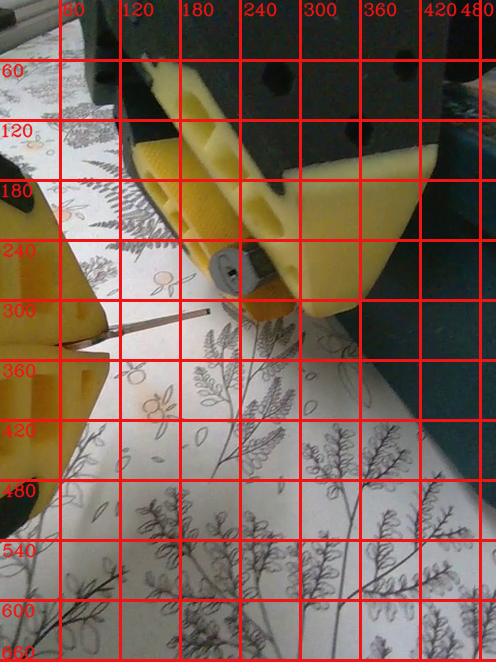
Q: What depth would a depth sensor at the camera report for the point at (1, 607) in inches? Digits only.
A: 3.6
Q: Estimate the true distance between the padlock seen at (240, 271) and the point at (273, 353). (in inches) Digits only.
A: 2.2
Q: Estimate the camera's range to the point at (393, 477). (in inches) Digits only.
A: 4.9
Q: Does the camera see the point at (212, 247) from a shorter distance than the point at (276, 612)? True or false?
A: false
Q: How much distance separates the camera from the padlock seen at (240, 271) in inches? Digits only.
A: 4.1
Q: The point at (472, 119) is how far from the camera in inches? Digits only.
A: 4.1
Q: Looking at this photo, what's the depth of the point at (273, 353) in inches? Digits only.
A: 6.1
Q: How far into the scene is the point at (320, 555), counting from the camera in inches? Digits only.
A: 4.2
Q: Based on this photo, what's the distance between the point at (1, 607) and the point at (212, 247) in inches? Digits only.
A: 3.9
